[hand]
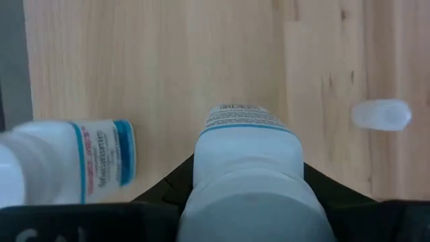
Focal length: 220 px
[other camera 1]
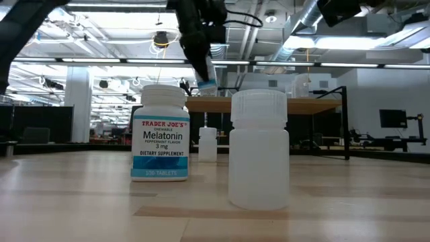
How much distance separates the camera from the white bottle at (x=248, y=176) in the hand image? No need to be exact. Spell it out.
six centimetres
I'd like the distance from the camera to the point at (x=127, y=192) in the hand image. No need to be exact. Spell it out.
seventeen centimetres
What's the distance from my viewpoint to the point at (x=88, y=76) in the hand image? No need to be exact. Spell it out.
seventeen centimetres
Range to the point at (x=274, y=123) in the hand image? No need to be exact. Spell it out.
eight centimetres
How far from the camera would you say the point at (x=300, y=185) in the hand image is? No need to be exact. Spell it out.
six centimetres
